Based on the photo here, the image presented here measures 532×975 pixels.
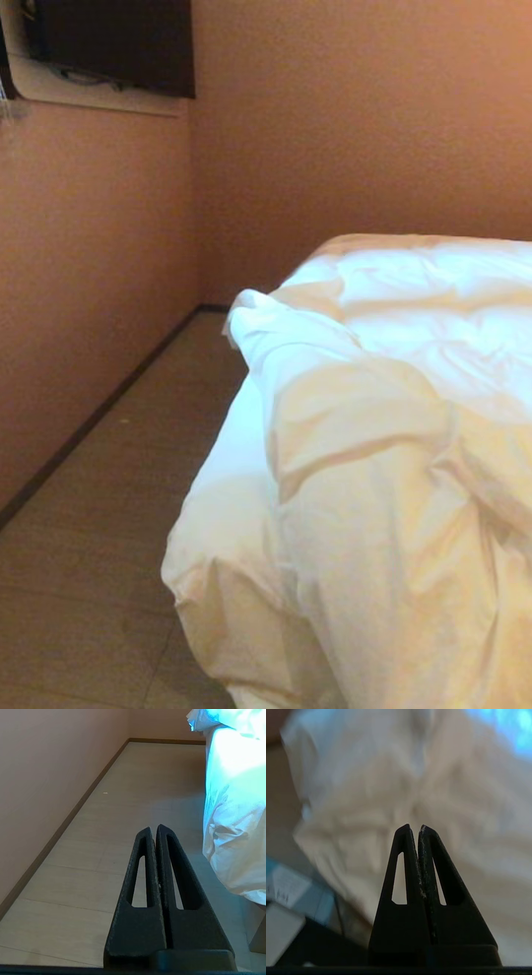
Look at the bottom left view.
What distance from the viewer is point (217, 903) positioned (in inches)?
37.90

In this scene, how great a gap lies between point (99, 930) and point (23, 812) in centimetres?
57.8

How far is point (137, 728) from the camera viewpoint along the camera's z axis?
8.291 ft

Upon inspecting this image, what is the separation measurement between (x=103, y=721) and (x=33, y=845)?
43.46 inches

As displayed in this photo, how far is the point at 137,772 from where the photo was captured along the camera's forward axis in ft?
6.194

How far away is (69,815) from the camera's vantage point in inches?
56.43

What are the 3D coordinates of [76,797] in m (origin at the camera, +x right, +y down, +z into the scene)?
(-0.350, -0.269, 1.476)

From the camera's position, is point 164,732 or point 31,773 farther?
point 164,732

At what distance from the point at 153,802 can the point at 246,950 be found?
1020mm

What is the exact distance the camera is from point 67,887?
3.467 ft

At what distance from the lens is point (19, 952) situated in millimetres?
841

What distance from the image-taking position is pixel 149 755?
218.0 cm

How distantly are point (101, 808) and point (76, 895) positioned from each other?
651mm

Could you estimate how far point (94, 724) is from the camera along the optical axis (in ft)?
5.192

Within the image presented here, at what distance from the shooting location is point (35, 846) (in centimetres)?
113.0

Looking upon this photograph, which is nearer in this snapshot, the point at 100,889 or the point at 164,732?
the point at 100,889

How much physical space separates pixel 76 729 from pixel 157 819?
0.686 metres

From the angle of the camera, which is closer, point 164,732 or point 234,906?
point 234,906

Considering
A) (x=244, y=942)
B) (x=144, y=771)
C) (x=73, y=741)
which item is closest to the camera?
(x=244, y=942)

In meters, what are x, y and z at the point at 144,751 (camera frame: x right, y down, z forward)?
(0.110, -0.846, 2.256)

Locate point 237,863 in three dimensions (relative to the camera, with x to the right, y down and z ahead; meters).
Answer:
(0.222, 0.046, 0.514)

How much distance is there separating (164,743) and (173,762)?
1.954 feet

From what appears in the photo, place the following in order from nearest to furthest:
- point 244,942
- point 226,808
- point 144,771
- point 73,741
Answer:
point 226,808 → point 244,942 → point 73,741 → point 144,771
